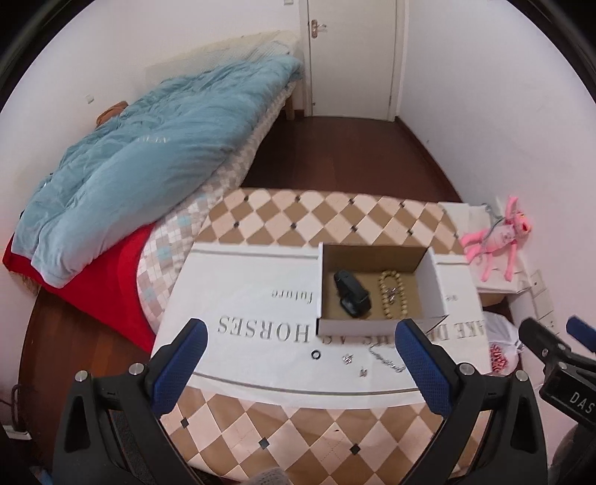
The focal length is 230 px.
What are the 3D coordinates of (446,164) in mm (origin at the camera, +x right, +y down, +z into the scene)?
(957, -582, 1193)

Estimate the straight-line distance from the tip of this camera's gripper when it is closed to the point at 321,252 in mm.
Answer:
199

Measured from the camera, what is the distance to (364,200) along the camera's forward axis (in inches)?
19.63

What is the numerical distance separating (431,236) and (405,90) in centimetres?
199.8

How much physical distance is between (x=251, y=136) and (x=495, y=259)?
1078 millimetres

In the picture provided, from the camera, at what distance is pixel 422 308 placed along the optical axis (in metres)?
0.327

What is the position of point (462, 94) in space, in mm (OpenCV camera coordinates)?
(923, -906, 808)

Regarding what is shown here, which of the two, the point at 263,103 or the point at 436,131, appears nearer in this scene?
the point at 263,103

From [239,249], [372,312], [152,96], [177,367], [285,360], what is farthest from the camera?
[152,96]

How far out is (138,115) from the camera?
0.873m

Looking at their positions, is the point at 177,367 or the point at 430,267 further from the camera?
the point at 430,267

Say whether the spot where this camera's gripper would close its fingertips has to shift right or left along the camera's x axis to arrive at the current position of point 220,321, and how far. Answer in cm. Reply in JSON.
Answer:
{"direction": "left", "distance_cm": 12.7}

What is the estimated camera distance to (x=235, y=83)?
1.071 meters

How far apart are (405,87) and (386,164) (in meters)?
1.012

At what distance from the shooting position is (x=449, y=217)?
1.519 ft

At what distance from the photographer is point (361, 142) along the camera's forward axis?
1640 millimetres

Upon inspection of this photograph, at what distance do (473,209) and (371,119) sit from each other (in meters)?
1.697

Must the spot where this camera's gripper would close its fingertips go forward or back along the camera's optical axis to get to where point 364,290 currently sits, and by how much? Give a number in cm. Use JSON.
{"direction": "forward", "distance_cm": 17.8}

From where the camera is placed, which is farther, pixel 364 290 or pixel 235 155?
pixel 235 155

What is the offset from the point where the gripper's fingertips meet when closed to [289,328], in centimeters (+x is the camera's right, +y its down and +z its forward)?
(-1.4, 7.7, 19.9)

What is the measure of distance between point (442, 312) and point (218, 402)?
1.105 feet

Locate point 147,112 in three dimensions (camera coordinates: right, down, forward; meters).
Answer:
(-0.935, -0.869, 0.970)

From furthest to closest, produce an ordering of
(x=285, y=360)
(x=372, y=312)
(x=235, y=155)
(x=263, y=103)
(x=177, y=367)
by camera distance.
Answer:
(x=263, y=103), (x=235, y=155), (x=372, y=312), (x=285, y=360), (x=177, y=367)

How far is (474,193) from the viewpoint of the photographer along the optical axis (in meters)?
0.925

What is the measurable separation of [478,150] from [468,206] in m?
0.369

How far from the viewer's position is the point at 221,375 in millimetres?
284

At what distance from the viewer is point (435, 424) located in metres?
0.216
